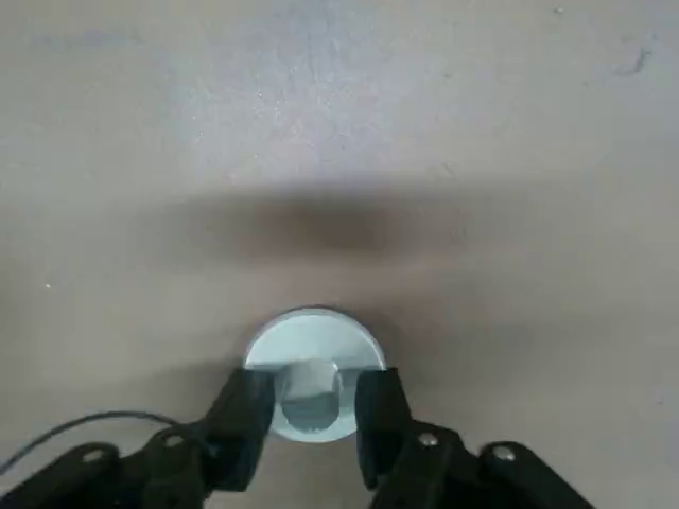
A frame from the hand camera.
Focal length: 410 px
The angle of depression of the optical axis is 79°.
